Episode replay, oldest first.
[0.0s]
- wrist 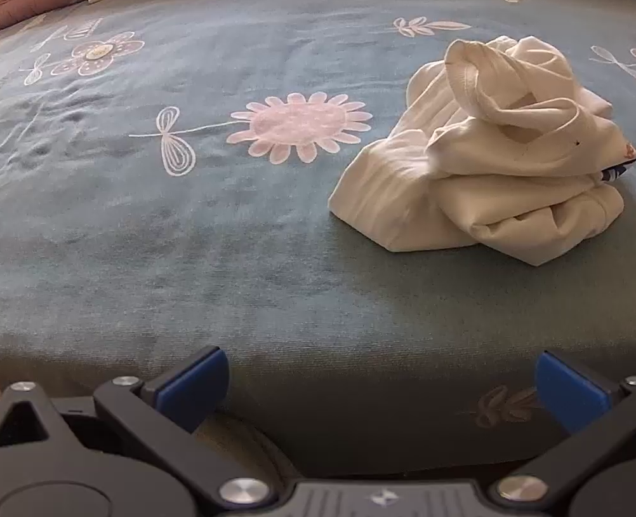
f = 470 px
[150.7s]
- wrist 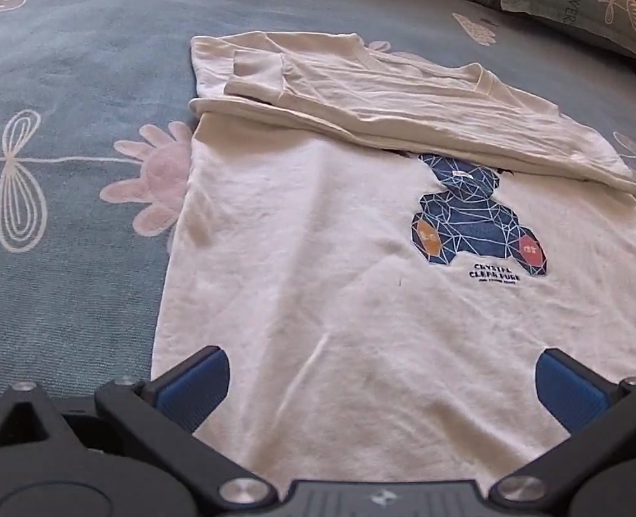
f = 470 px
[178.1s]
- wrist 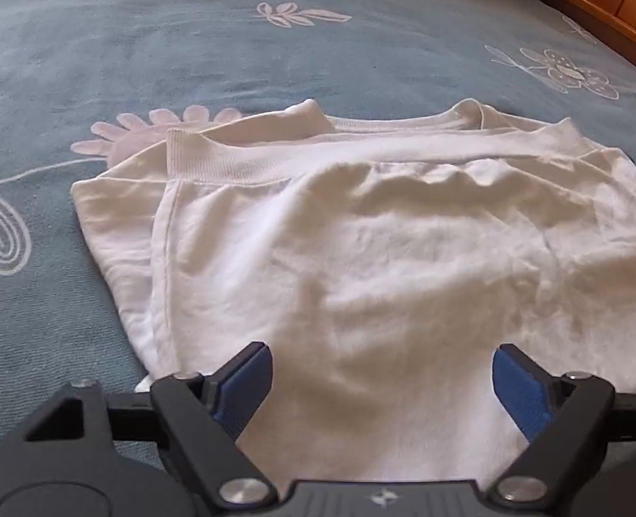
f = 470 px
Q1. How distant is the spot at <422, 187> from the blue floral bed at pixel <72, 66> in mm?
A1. about 318 mm

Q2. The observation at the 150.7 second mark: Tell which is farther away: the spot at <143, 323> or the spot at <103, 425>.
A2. the spot at <143, 323>

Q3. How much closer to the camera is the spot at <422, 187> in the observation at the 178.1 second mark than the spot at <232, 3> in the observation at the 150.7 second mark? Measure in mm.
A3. 242 mm

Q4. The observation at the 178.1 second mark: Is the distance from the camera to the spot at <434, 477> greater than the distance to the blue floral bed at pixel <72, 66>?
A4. no

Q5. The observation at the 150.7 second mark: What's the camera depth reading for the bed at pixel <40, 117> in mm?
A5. about 295 mm

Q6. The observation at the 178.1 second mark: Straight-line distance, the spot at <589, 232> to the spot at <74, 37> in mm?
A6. about 490 mm

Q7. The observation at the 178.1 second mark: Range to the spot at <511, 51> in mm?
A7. about 583 mm

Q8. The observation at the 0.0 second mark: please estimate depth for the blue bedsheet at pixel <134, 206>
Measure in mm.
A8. about 412 mm

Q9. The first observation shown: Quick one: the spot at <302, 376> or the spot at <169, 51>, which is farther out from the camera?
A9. the spot at <169, 51>

